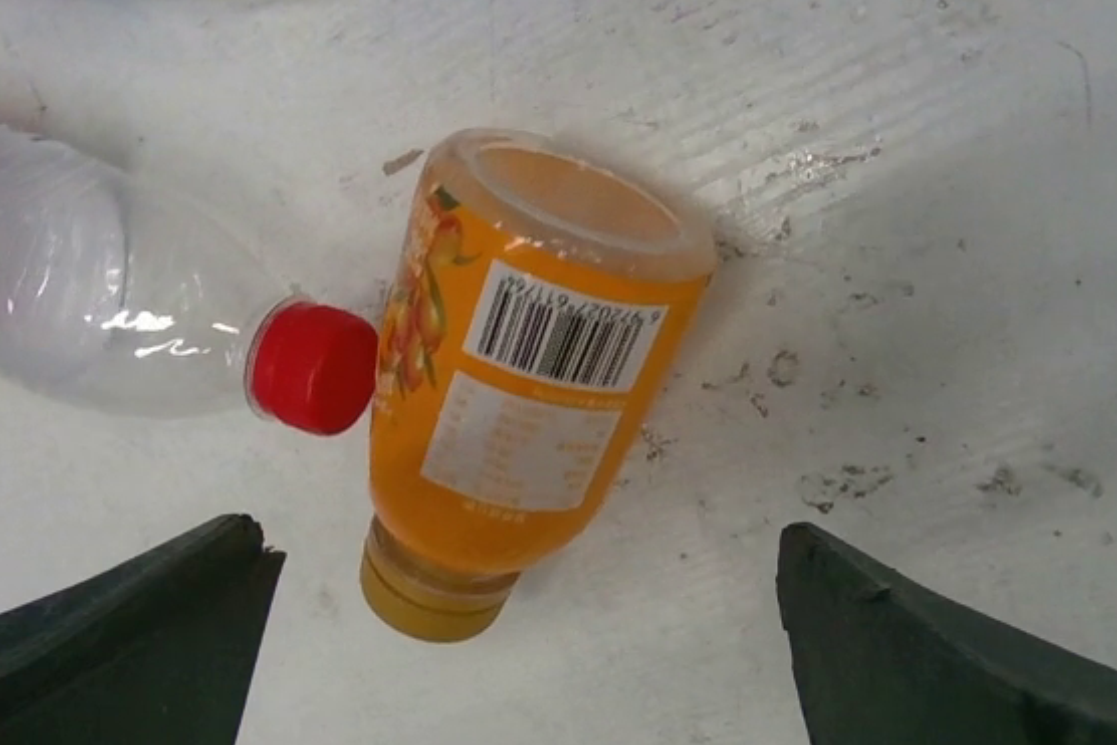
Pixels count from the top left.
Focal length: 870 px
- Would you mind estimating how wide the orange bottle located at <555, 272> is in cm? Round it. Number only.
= 6
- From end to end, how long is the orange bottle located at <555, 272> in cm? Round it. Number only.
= 12
